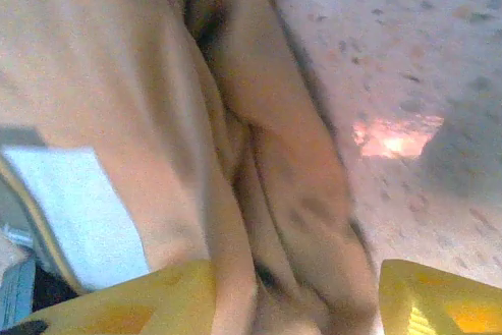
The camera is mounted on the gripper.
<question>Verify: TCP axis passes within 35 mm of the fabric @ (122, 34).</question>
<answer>No.</answer>
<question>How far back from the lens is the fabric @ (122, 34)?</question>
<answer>80 mm.</answer>
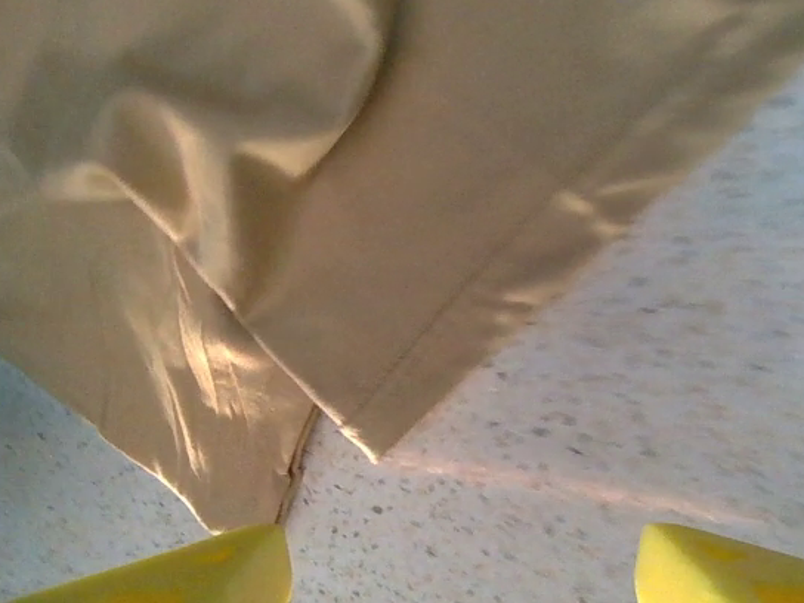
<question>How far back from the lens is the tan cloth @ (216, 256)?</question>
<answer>202 mm.</answer>
